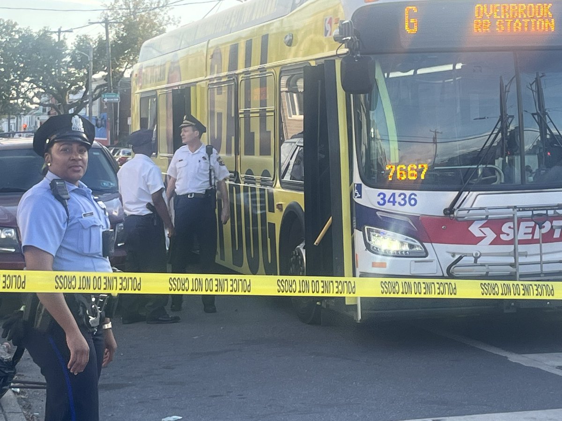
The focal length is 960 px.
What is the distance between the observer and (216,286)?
18.8 feet

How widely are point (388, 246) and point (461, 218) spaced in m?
0.56

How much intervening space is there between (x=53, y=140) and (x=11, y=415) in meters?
2.30

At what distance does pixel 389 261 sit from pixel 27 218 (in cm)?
362

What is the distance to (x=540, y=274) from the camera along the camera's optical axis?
22.9ft

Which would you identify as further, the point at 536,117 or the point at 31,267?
the point at 536,117

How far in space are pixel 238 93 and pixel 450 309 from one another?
3745 mm

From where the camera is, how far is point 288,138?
8469 mm

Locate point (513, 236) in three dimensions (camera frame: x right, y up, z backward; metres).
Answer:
(1.68, -0.19, -6.90)

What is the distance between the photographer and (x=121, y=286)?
16.5ft

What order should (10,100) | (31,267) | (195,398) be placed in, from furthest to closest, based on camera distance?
1. (10,100)
2. (195,398)
3. (31,267)

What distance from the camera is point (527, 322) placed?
8.61 metres

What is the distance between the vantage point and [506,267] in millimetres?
6934

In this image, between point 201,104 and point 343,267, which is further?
point 201,104

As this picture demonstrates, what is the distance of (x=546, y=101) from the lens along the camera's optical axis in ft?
22.9

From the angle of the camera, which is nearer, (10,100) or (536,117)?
(536,117)

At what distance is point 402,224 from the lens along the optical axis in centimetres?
690

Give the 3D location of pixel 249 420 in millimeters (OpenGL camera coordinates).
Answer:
(-187, -1247, -5672)

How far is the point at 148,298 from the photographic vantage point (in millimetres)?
9062

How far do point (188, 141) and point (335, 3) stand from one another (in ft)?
8.95

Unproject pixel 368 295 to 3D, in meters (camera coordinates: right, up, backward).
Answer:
(0.57, -0.55, -6.20)

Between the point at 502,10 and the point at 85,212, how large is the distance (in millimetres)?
4239

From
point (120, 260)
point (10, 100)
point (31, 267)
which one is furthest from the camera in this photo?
point (10, 100)
